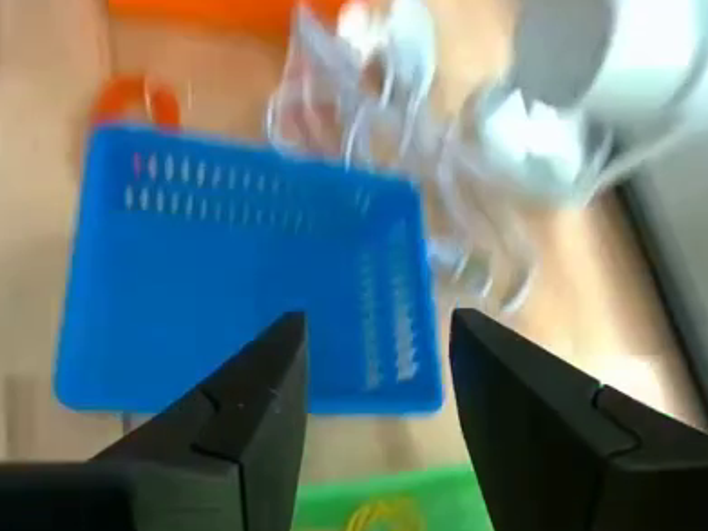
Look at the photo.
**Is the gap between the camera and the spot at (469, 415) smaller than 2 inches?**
no

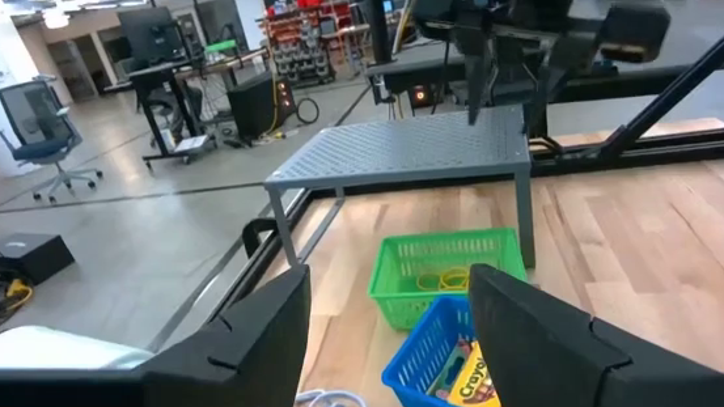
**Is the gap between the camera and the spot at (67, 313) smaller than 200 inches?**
yes

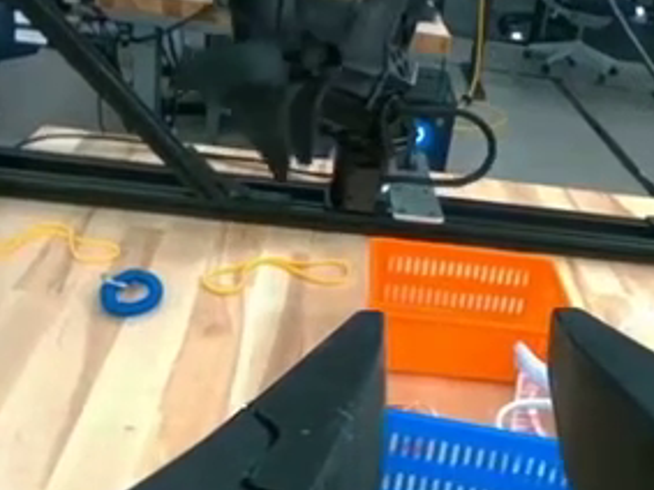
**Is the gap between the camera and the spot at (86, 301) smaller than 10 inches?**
no

